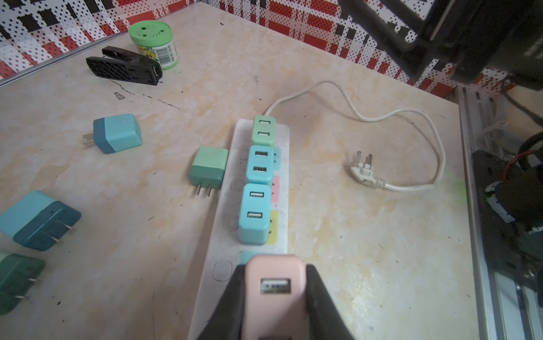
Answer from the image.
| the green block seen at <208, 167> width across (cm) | 4.0 |
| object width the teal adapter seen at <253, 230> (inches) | 1.0 |
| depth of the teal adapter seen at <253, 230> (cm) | 15.8 |
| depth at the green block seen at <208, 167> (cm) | 23.1 |
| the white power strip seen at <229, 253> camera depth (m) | 0.182 |
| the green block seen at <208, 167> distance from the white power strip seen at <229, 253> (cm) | 9.8 |
